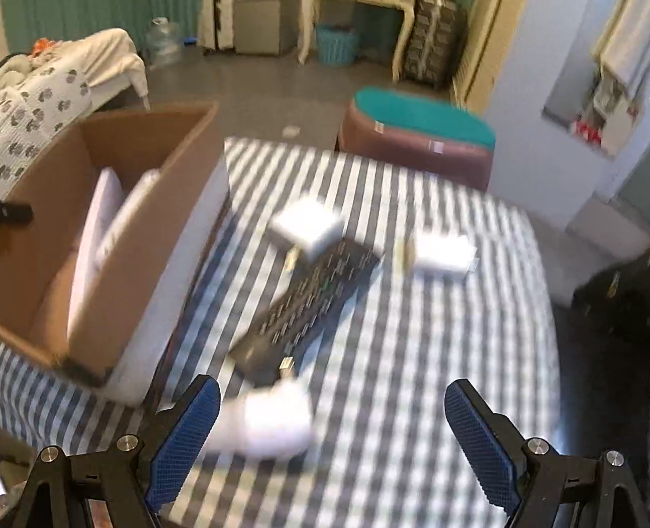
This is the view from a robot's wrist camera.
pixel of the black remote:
[309, 309]
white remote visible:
no
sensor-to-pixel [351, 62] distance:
2.014 meters
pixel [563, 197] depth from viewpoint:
1.034 meters
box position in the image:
[98, 238]
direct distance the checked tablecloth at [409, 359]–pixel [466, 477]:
0.106 meters
